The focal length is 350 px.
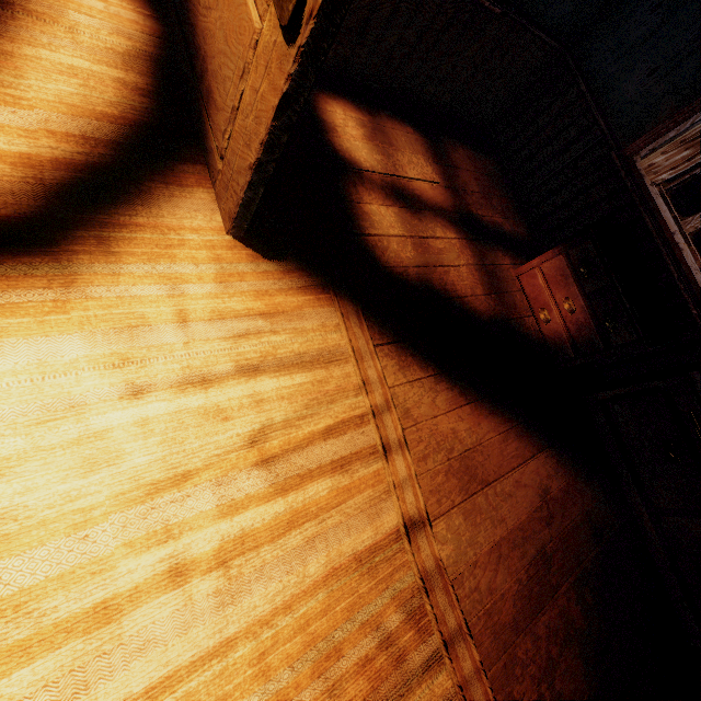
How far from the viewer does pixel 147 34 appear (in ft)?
6.04

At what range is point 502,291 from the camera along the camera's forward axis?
114 inches

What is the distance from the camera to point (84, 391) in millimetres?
1215

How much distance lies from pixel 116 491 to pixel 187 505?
0.23 meters

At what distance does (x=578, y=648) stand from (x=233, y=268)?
115 inches

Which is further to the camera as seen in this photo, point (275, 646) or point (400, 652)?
point (400, 652)

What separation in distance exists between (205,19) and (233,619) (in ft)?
7.77

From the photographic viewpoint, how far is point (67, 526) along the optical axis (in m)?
1.08

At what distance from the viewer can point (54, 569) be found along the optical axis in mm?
1040

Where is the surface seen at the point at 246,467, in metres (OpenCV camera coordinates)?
(-0.42, 0.47, 1.41)

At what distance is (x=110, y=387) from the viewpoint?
126 cm

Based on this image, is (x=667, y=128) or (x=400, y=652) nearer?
(x=400, y=652)

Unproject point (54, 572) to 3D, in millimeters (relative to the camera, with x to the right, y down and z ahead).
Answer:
(-877, 656, 1037)

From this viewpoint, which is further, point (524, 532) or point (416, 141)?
point (416, 141)

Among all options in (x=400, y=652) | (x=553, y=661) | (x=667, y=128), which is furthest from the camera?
(x=667, y=128)

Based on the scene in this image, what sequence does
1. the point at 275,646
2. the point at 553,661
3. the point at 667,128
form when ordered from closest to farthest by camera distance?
the point at 275,646 → the point at 553,661 → the point at 667,128

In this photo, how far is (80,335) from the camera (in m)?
1.26

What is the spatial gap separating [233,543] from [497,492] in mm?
1563

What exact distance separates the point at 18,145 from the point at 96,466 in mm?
1279

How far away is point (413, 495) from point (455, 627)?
621 mm

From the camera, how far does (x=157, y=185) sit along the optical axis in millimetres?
1600

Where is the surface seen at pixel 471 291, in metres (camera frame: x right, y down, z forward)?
(0.92, -0.45, 2.67)

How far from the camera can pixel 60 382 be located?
1188 millimetres
